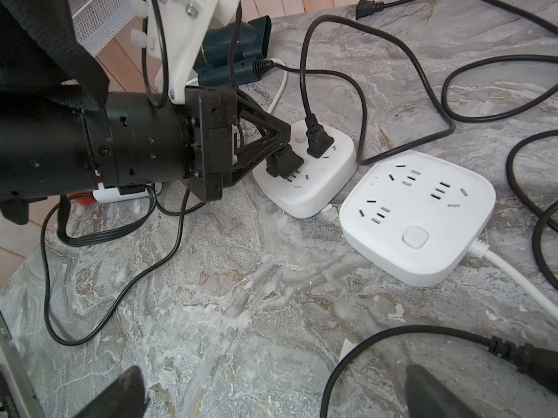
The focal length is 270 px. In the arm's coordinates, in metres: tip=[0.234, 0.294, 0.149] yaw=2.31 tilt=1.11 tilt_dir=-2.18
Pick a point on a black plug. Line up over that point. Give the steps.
Black plug: pixel (320, 140)
Spot straight below the gripper: (349, 405)
Offset right in the picture ≈ 0.010 m, after correcting for the viewing angle (in raw pixels, the point is left of the landing spot)
Offset up in the picture ≈ 0.216 m
Picture right, in the arm's axes = (cos(yaw), sin(yaw)) = (cos(2.31), sin(2.31)) = (-0.674, 0.739)
Picture up, in the arm's axes = (-sin(yaw), cos(yaw)) = (-0.739, -0.674)
Move = offset right × picture right + offset up × picture up = 0.010 × (-0.674, 0.739) + 0.216 × (-0.739, -0.674) = (-0.166, -0.138) m
Goal = tip + move = (0.234, 0.294) + (-0.166, -0.138) = (0.068, 0.156) m
Length of the move = √((-0.166)² + (-0.138)²) = 0.216 m
Already lined up (within 0.02 m)? 0.216 ≥ 0.02, so no
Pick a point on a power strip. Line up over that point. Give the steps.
Power strip: pixel (416, 210)
Spot straight below the gripper: (349, 405)
Offset right in the picture ≈ 0.078 m
Offset up in the picture ≈ 0.124 m
Picture right, in the arm's axes = (cos(yaw), sin(yaw)) = (cos(2.31), sin(2.31)) = (-0.674, 0.739)
Picture up, in the arm's axes = (-sin(yaw), cos(yaw)) = (-0.739, -0.674)
Move = offset right × picture right + offset up × picture up = 0.078 × (-0.674, 0.739) + 0.124 × (-0.739, -0.674) = (-0.144, -0.026) m
Goal = tip + move = (0.234, 0.294) + (-0.144, -0.026) = (0.090, 0.268) m
Length of the move = √((-0.144)² + (-0.026)²) = 0.146 m
Already lined up (within 0.02 m)? 0.146 ≥ 0.02, so no
